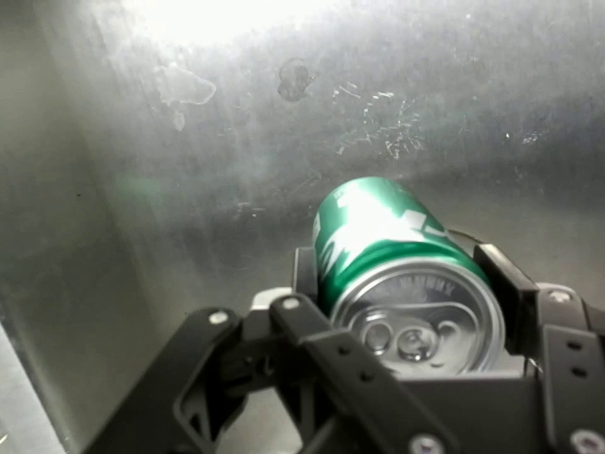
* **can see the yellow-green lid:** false
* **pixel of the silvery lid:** [420, 314]
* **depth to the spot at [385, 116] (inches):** 10.6
